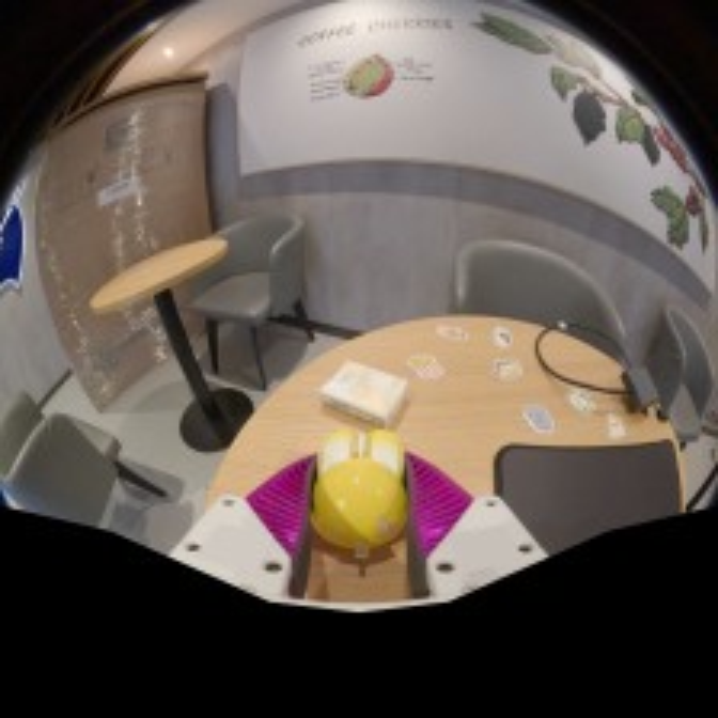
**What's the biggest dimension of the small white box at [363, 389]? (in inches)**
It's 2.8 inches long.

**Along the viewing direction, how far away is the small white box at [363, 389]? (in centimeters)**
The camera is 24.1 centimeters from the small white box at [363, 389].

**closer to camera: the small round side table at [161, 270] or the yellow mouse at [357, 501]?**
The yellow mouse, it seems.

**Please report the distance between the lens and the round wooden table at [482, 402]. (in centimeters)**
Its depth is about 24.9 centimeters.

